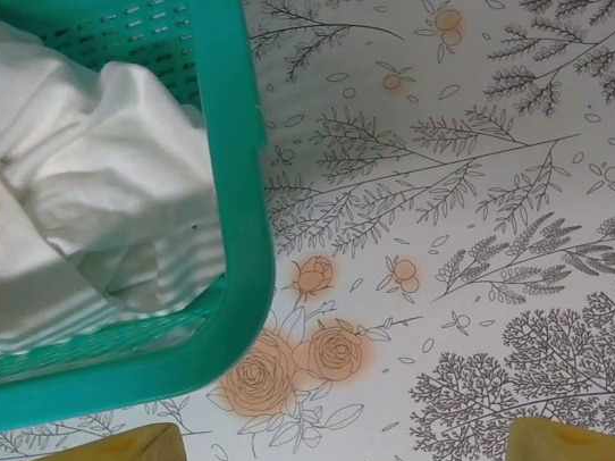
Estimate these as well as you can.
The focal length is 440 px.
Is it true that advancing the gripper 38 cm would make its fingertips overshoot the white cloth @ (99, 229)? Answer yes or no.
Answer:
yes
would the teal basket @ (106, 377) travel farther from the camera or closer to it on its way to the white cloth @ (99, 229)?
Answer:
farther
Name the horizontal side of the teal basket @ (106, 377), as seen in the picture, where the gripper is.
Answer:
right
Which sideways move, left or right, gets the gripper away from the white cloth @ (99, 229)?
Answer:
right
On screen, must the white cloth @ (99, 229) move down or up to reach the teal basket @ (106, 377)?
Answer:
down
